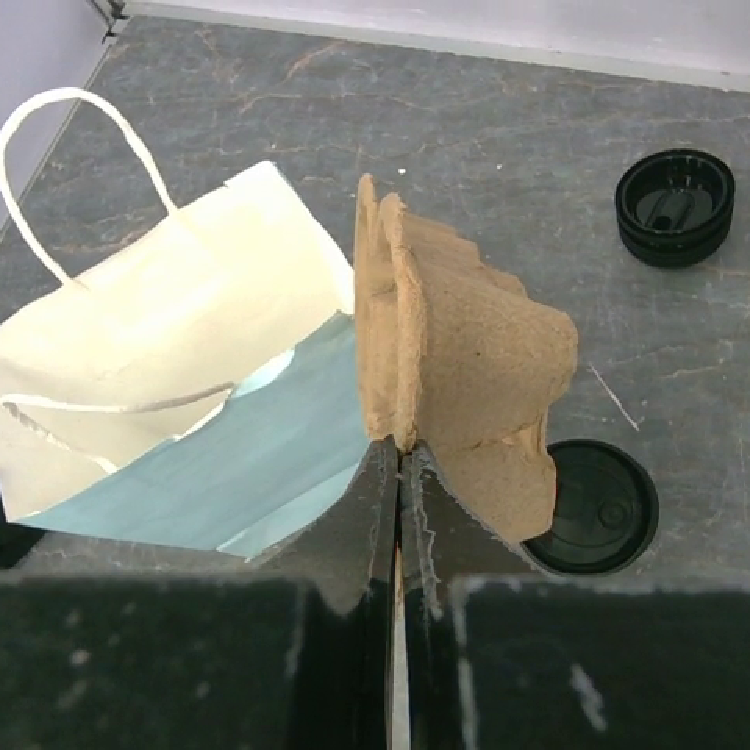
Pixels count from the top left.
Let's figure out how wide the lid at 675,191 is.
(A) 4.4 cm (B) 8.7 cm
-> (B)
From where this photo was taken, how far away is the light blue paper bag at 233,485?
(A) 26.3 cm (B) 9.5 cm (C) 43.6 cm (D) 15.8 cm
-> (C)
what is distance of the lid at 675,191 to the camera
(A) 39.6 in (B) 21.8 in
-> (B)
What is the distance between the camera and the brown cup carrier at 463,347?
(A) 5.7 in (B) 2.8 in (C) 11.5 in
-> (A)
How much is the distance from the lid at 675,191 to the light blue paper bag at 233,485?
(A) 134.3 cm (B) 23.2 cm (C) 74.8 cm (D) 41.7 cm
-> (D)
